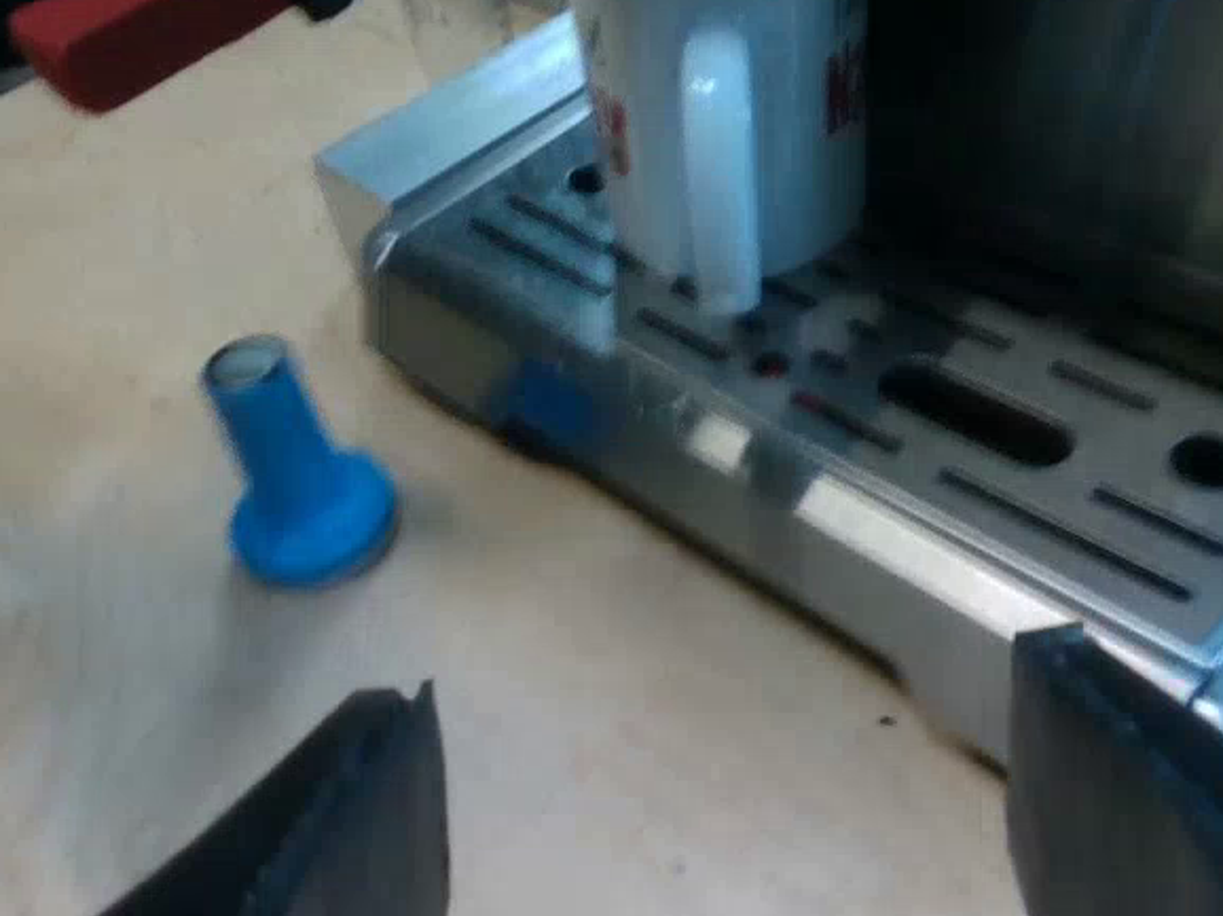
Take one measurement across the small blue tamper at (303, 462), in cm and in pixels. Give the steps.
Real size ≈ 7.5 cm
Endpoints: (281, 337), (325, 583)
Apparent size = √((325 - 281)² + (583 - 337)²) = 250 px
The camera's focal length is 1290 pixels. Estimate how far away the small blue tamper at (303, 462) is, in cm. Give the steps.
Depth = focal length · real size / apparent size = 1290 · 7.5 / 250 = 38.7 cm
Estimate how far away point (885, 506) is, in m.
0.313
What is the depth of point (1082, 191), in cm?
36.6
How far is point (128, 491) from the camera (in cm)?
43.5
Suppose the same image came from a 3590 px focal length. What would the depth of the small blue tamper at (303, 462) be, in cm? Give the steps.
Depth = focal length · real size / apparent size = 3590 · 7.5 / 250 = 107.7 cm
